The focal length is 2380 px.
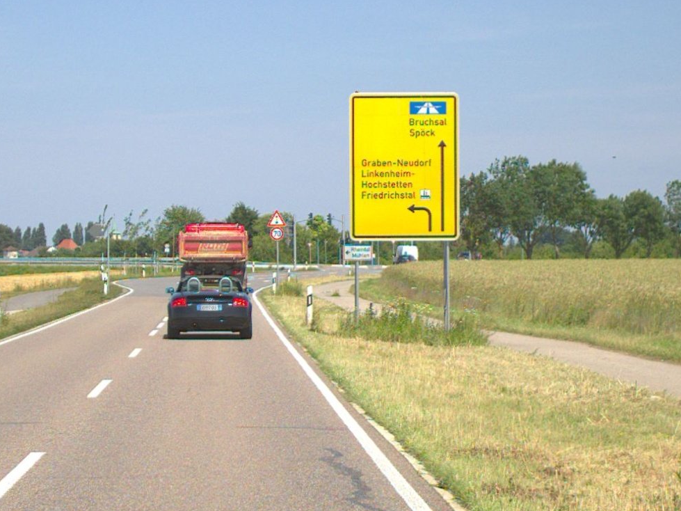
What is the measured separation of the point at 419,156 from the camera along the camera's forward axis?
4943 cm

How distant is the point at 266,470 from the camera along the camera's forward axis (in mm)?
17739

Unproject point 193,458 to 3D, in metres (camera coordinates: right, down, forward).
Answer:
(-1.16, 1.59, 18.75)

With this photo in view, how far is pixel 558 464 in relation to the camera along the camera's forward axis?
60.9 feet

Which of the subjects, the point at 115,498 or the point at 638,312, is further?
the point at 638,312

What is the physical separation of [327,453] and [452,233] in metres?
30.3

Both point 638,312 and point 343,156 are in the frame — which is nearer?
point 343,156

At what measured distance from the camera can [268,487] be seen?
16.5 m

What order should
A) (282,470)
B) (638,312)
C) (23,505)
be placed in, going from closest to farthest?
(23,505) < (282,470) < (638,312)

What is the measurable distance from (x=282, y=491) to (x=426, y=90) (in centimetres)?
3569

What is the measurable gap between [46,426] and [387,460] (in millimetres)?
4819

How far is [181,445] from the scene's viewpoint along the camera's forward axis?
20.0 m

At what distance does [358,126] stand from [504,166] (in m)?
3.13

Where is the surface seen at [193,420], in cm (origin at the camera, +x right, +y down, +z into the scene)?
(-144, 161, 2335)

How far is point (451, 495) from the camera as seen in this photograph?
16.1 m

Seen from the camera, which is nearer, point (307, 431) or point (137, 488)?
point (137, 488)

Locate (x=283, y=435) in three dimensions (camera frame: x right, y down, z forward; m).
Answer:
(-0.51, 1.61, 21.48)

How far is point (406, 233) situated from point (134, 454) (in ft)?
100

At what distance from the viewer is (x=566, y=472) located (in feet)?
58.6

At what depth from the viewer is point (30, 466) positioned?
18.1 metres

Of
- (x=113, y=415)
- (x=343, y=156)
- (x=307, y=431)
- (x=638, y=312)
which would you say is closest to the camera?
(x=307, y=431)

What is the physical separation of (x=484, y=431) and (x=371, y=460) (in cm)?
278

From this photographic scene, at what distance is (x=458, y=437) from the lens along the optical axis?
20532 mm
